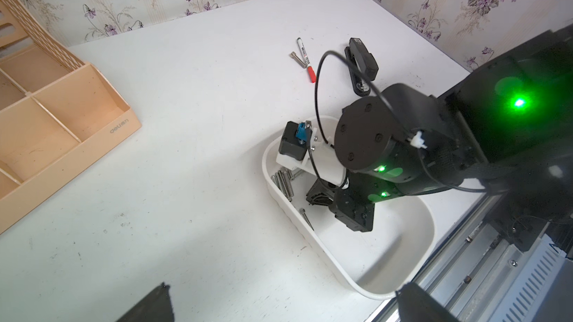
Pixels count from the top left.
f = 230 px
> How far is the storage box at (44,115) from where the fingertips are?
42.7 cm
